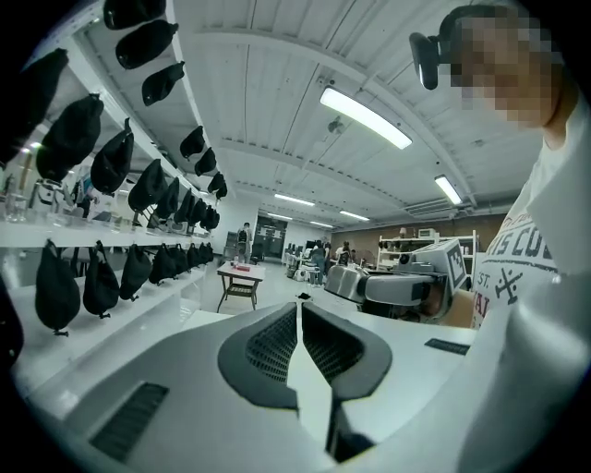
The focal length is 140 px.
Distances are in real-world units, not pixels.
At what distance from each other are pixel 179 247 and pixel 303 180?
3229 mm

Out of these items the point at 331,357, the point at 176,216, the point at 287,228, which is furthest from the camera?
the point at 287,228

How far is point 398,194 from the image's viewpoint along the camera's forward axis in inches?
122.74

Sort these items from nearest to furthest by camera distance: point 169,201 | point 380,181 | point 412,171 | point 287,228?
point 169,201, point 412,171, point 380,181, point 287,228

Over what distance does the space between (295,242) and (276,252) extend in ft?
2.458

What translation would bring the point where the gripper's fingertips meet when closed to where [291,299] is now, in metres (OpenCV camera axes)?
(-0.140, 1.411, 2.829)

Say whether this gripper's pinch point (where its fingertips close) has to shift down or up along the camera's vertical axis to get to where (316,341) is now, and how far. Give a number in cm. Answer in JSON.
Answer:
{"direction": "down", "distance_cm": 2.2}

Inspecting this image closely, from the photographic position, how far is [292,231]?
4.937m

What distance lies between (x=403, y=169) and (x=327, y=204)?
104.64 inches

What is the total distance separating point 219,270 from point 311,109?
2.467 metres

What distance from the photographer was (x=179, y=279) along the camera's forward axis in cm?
105.9

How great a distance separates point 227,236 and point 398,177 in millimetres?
4998

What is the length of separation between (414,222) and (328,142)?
3833 millimetres

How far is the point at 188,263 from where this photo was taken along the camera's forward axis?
3.367 ft

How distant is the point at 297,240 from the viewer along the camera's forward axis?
195.84 inches

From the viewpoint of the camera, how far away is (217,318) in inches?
19.48

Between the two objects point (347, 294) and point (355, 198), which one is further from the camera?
point (355, 198)

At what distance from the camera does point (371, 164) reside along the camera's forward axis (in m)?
2.326

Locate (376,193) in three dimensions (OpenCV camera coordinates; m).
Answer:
(1.986, -1.025, 3.169)

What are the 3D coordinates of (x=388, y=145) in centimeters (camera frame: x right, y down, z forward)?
(141.3, -138.1, 172.5)

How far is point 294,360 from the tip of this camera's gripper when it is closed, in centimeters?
41.9

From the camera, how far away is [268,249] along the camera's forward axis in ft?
15.734

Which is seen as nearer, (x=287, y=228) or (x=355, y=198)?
(x=355, y=198)

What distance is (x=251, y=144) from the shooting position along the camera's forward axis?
234.7 cm

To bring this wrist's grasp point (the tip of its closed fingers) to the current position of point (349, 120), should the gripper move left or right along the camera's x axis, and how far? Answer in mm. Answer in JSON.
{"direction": "right", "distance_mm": 692}

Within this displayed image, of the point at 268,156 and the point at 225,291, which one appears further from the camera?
the point at 268,156

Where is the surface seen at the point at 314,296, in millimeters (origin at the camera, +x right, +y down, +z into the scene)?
(426, 1541, 3286)
